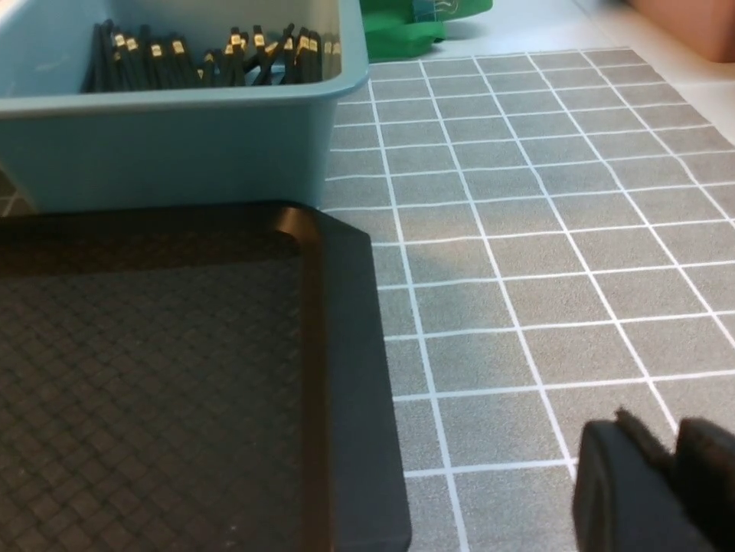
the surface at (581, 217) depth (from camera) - 43.2 cm
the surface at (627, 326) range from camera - 35.3 cm
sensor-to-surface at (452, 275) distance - 39.0 cm
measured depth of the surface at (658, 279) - 38.2 cm
